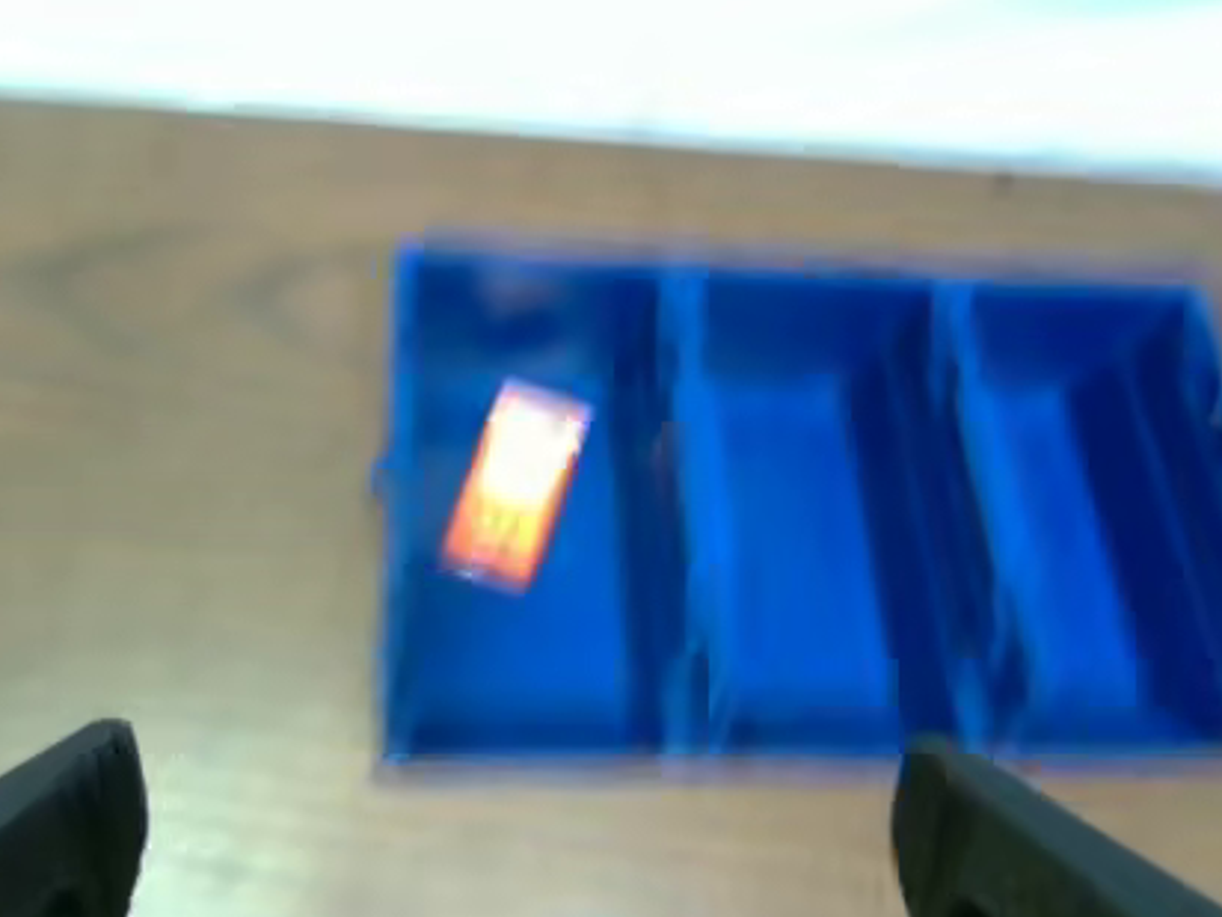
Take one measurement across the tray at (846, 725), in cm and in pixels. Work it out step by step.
Physical span ≈ 17.1 cm
Opposite edges: (860, 271), (860, 758)
Span in pixels = 758 - 271 = 487 px
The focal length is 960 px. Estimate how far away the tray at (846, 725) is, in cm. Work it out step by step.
Distance from the camera = focal length * physical span / span in pixels = 960 * 17.1 / 487 = 33.7 cm
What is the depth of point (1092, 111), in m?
0.435
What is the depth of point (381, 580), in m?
0.357
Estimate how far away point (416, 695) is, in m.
0.338
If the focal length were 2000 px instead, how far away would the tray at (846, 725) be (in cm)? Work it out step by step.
Distance from the camera = focal length * physical span / span in pixels = 2000 * 17.1 / 487 = 70.2 cm
